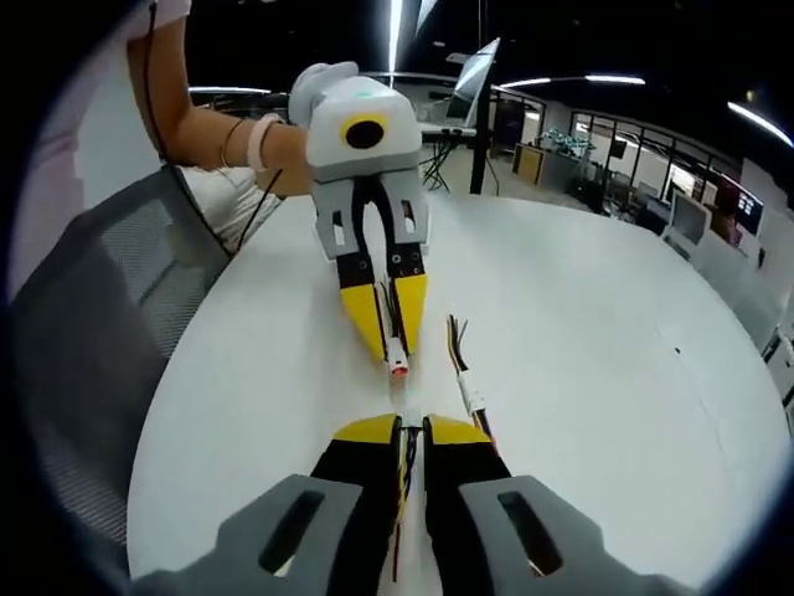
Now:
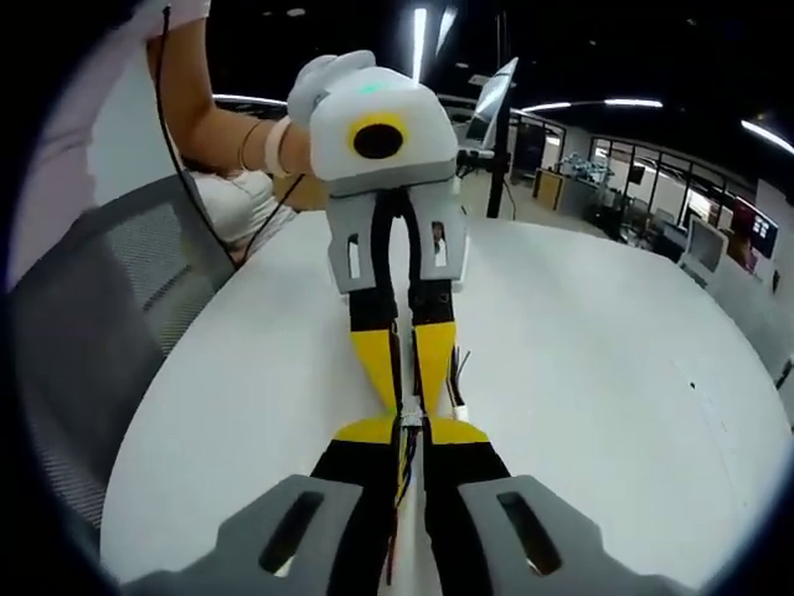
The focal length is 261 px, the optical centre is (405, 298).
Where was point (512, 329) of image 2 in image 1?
[504, 299]
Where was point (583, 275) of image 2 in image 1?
[568, 247]
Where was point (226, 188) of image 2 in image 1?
[209, 179]
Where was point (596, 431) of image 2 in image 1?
[589, 390]
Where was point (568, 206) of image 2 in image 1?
[550, 180]
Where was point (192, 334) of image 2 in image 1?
[194, 327]
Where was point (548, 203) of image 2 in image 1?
[530, 177]
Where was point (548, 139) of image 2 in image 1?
[528, 114]
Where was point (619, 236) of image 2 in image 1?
[602, 209]
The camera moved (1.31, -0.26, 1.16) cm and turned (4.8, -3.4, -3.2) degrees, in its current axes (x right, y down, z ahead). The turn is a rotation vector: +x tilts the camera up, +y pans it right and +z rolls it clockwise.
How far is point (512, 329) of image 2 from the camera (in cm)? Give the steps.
Same point in image 1: (504, 299)
Lens distortion: too large to triangulate
Depth: about 24.0 cm
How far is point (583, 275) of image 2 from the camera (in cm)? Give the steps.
Same point in image 1: (568, 247)
Lens distortion: too large to triangulate
Depth: about 35.6 cm
